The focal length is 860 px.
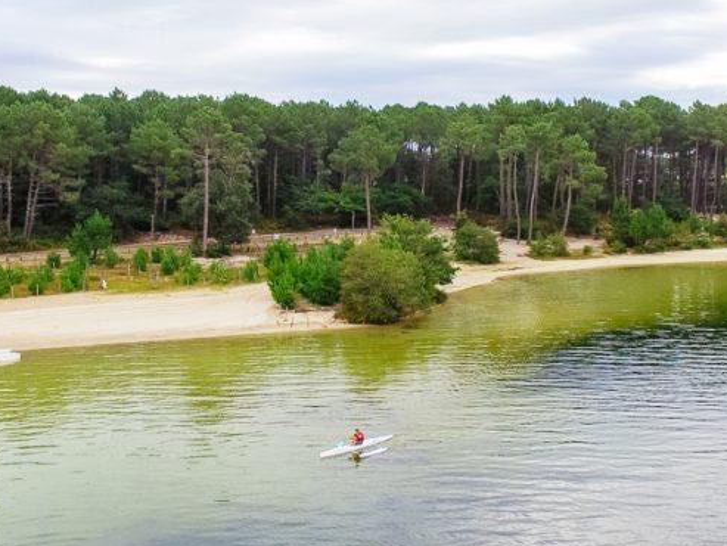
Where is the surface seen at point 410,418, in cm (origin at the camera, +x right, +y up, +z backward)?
(182, -561, -3406)

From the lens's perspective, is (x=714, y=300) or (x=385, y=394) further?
(x=714, y=300)

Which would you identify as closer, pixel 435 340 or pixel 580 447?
pixel 580 447

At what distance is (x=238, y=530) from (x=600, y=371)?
24838 millimetres

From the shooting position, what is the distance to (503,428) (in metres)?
32.2

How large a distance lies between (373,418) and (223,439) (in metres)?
6.02

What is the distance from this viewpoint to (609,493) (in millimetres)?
25155

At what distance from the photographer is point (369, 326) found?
189ft

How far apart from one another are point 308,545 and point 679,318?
146 feet

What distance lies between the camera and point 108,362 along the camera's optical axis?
152 ft

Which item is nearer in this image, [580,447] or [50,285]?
[580,447]

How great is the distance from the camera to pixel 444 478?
26.8 m

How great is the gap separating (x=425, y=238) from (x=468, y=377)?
3037 cm

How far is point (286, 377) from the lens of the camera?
42.1m

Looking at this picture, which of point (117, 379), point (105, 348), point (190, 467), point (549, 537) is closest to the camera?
point (549, 537)

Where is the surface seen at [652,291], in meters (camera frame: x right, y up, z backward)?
(24.93, -1.52, -75.25)

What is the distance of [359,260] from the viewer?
59.0 metres

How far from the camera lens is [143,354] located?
158 feet

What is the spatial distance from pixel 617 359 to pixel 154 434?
25.2 metres

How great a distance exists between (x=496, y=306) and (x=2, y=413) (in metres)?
39.5

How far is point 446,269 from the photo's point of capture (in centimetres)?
7001

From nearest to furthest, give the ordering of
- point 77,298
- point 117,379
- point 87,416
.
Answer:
point 87,416 → point 117,379 → point 77,298

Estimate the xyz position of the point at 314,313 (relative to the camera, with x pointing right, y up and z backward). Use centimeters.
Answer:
(-342, -279, -6059)
